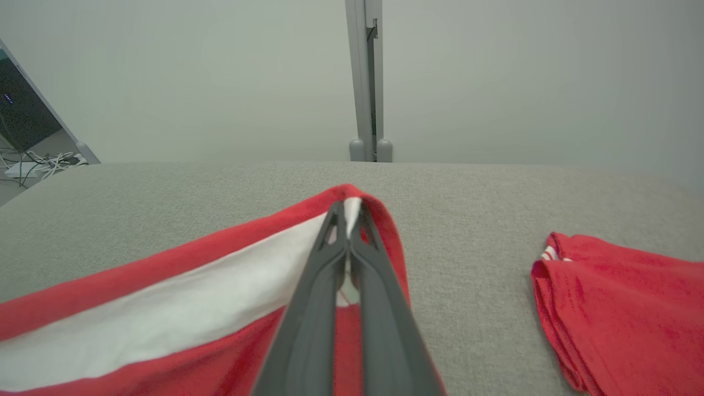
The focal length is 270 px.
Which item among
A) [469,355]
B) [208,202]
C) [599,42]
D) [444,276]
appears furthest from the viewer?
[599,42]

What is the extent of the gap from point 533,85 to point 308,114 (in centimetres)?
49.8

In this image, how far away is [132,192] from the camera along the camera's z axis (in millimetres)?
408

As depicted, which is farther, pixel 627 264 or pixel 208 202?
pixel 208 202

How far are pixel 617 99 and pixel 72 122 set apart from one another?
1.510 metres

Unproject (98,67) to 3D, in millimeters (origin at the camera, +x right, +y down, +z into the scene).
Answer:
(-680, -344, 696)

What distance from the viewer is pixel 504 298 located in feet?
0.714

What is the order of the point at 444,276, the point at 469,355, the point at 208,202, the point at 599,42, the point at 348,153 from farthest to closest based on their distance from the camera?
the point at 348,153
the point at 599,42
the point at 208,202
the point at 444,276
the point at 469,355

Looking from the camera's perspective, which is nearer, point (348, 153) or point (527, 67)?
point (527, 67)

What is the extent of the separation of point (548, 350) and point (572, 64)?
1.824 ft

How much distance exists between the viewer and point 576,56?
19.27 inches

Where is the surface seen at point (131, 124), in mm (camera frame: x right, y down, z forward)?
(-676, -218, 815)

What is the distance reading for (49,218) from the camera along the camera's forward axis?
374mm

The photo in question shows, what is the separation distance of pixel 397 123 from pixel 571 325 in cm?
54.4

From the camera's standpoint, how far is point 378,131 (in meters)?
0.682

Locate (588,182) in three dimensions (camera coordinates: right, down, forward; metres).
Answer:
(0.306, -0.016, 0.338)

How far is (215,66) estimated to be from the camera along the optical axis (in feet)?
2.103

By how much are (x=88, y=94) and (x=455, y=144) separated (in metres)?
1.057

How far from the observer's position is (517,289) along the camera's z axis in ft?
0.731

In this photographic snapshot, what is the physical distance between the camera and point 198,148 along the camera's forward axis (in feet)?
2.699

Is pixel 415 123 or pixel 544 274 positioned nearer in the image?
pixel 544 274

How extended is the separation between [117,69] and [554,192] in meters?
0.996

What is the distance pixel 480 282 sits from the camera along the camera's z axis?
23.1cm
